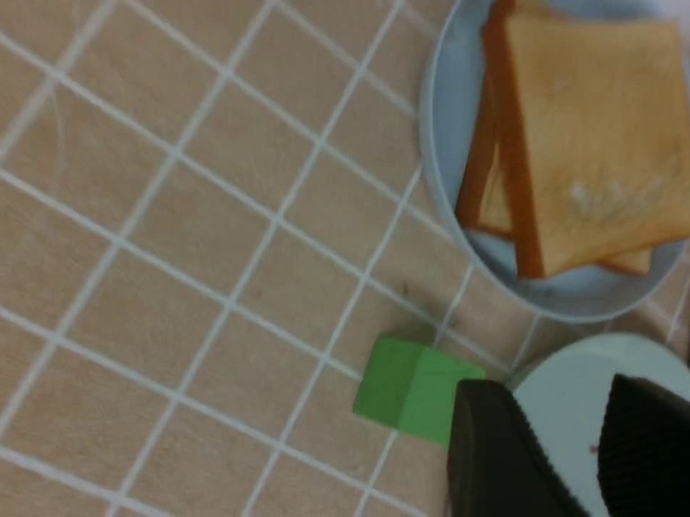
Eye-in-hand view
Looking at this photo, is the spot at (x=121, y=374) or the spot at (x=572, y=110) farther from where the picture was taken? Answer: the spot at (x=572, y=110)
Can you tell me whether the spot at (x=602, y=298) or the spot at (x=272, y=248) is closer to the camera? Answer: the spot at (x=272, y=248)
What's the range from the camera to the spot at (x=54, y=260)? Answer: 8.5 in
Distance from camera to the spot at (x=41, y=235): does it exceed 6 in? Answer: yes
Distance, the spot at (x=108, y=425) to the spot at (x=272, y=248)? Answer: 3.5 in
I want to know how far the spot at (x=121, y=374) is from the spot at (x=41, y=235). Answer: 2.2 in
